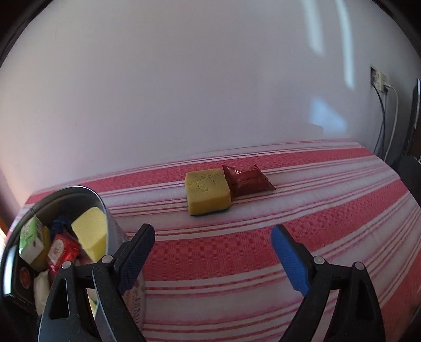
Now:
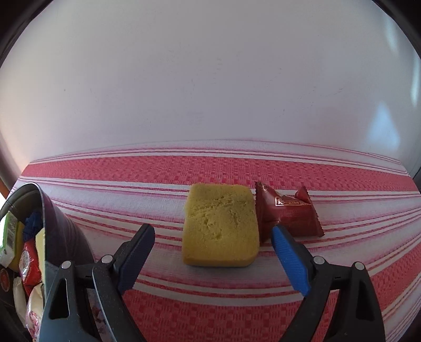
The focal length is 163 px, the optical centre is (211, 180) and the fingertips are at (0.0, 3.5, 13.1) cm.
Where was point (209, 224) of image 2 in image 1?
[200, 186]
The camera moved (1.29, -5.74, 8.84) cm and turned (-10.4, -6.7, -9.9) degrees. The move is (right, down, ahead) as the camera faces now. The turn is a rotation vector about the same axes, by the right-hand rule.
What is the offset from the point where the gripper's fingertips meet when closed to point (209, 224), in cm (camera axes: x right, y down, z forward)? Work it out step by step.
Match in image 1: (200, 186)
Lens distortion: small
Without the rotation = (200, 186) rotated by (10.4, 6.7, 9.9) degrees = (221, 156)
Parallax in y = 156 - 224 = -68 px
Pixels from centre = 156 - 180 = -24 px
Depth = (focal length · move down - pixels from centre · move ahead) / parallax = (163 · (-5.74) - (-24) · 8.84) / (-68) = (-935.62 - (-212.16)) / (-68) = -723.46 / (-68) = 10.6 cm
Right of the camera = (x - centre x) · depth / focal length = (209 - 211) · 10.6 / 163 = -0.1 cm
Down from the camera = (y - centre y) · depth / focal length = (224 - 180) · 10.6 / 163 = 2.9 cm
From the fingertips = (right, down, depth) - fingertips = (-0.1, 2.9, 10.6) - (0.0, 3.5, 13.1) = (-0.1, -0.6, -2.5) cm
Between the fingers? maybe
